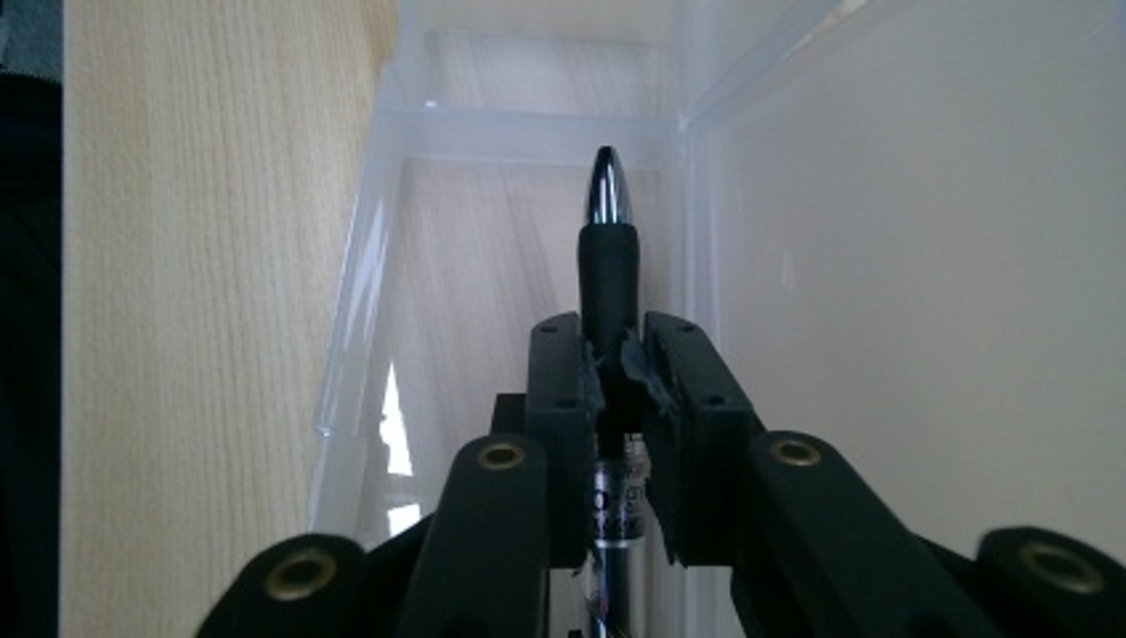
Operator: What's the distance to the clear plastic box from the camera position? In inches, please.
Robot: 5.7 inches
